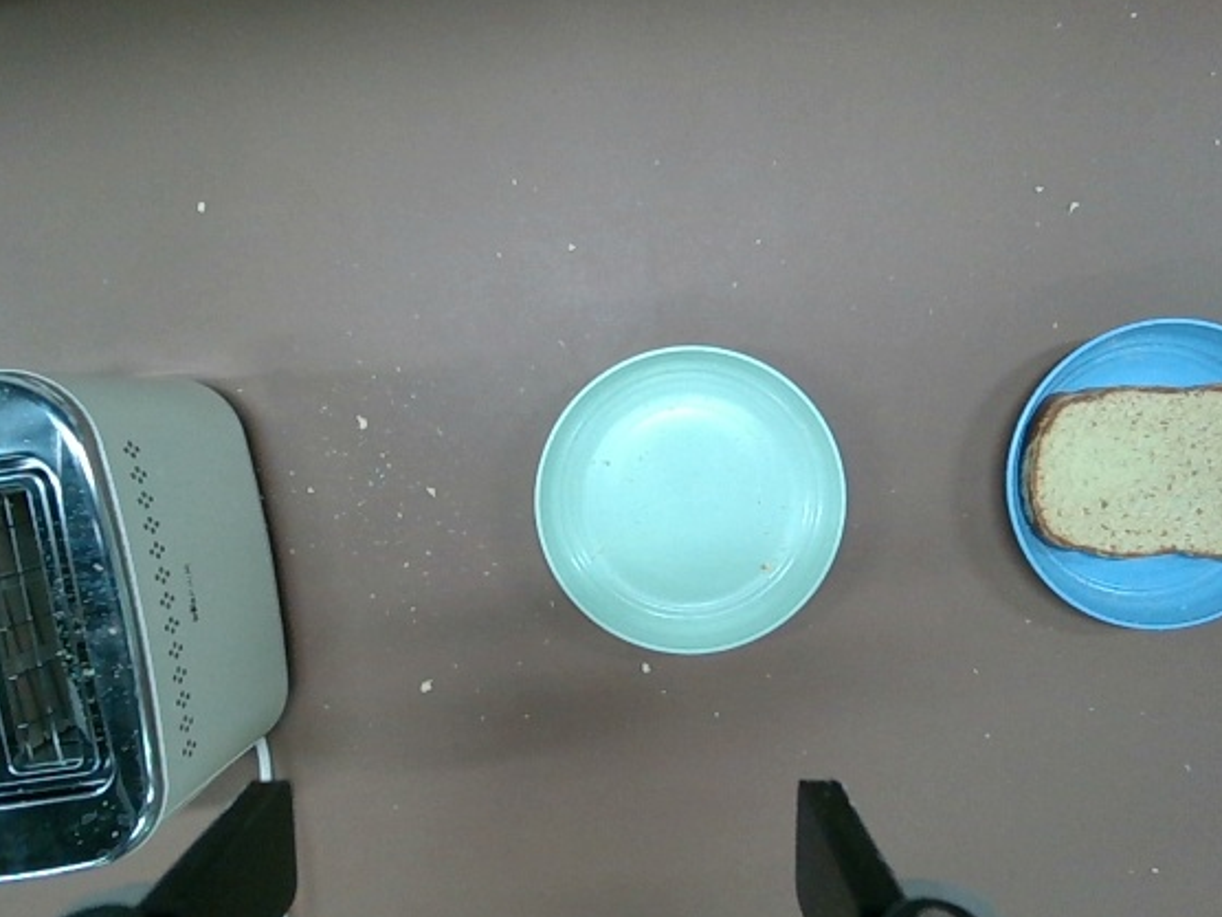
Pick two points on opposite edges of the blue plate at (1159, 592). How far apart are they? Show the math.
True size: about 19.9 cm
Opposite edges: (1152, 319), (1152, 627)
Size in pixels = 627 - 319 = 308 px
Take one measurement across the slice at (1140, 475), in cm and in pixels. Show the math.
True size: about 10.6 cm
Opposite edges: (1139, 555), (1142, 388)
Size in pixels = sqrt((1142 - 1139)^2 + (555 - 388)^2) = 167 px
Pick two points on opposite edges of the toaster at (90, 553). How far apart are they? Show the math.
True size: about 24.1 cm
Opposite edges: (90, 377), (90, 865)
Size in pixels = 865 - 377 = 488 px
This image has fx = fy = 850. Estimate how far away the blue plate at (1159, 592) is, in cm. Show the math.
Distance = focal length * true size / size in pixels = 850 * 19.9 / 308 = 54.9 cm
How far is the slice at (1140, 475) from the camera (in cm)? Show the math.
Distance = focal length * true size / size in pixels = 850 * 10.6 / 167 = 54.0 cm
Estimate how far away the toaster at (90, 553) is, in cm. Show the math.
Distance = focal length * true size / size in pixels = 850 * 24.1 / 488 = 42.0 cm
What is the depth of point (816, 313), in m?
0.559
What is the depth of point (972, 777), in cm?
58.1
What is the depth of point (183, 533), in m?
0.463
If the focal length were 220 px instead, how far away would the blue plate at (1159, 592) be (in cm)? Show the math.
Distance = focal length * true size / size in pixels = 220 * 19.9 / 308 = 14.2 cm
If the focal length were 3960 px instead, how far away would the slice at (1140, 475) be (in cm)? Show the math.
Distance = focal length * true size / size in pixels = 3960 * 10.6 / 167 = 251.4 cm
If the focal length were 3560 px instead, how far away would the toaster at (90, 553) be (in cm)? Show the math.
Distance = focal length * true size / size in pixels = 3560 * 24.1 / 488 = 175.8 cm
